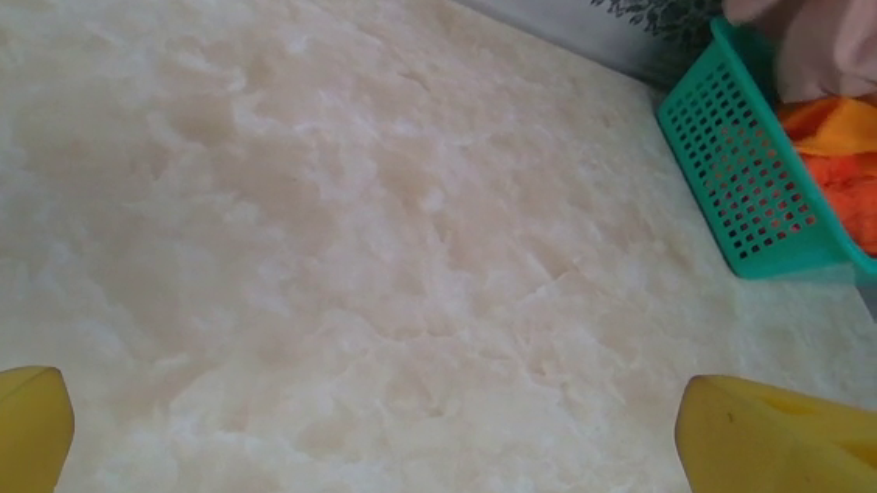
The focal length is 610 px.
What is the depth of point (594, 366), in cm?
39.9
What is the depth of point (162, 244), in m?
0.29
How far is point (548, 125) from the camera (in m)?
0.52
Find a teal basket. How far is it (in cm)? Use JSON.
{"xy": [772, 220], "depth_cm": 51.3}
